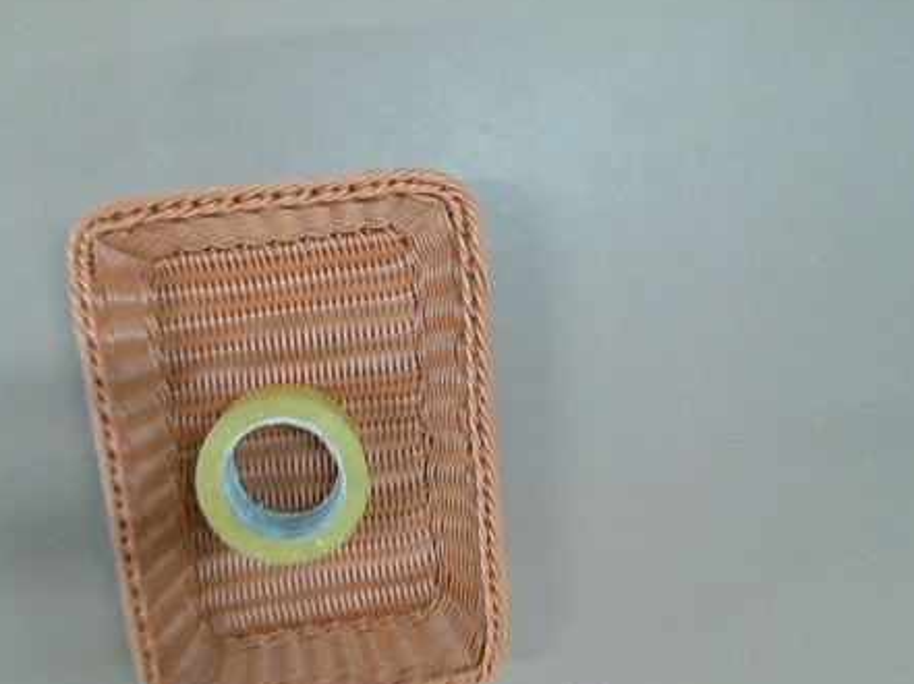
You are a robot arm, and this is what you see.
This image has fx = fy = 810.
**To photograph it on a seamless paper sweep, which of the tape or the basket located at <340, 287> would need the longer sheet?**
The basket.

**If the arm's fingers were set just wide enough for the basket located at <340, 287>, would they be too narrow for the tape?**
No.

**Pushing it toward the image centre, which direction does the tape go: left or right?**
Right.

